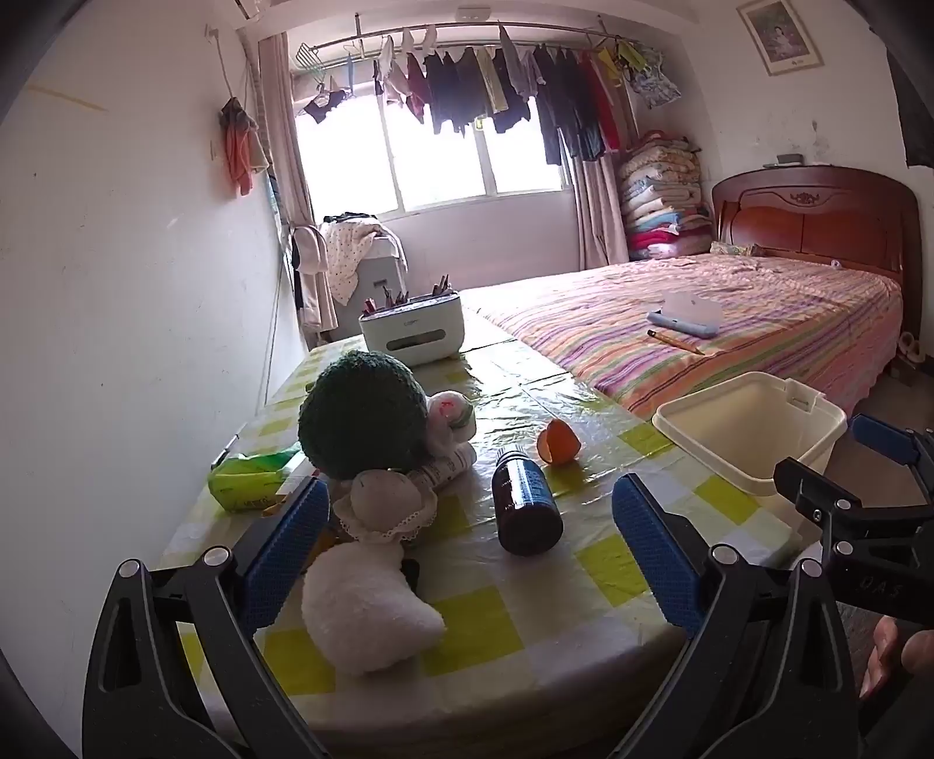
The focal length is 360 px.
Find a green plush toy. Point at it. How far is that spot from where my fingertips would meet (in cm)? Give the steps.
Where the fingertips would meet: pixel (468, 477), depth ≈ 13.1 cm
Green plush toy: pixel (365, 412), depth ≈ 25.6 cm
Ahead = object depth - fingertip depth = 25.6 - 13.1 = 12.5 cm
Right of the fingertips ≈ -7.6 cm
Down from the fingertips ≈ -1.4 cm
Total distance = sqrt(ahead^2 + right^2 + down^2) = sqrt(12.5^2 + (-7.6)^2 + (-1.4)^2) = 14.7 cm
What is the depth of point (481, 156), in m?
2.61
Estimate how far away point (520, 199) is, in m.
2.75
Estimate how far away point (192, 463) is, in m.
0.61
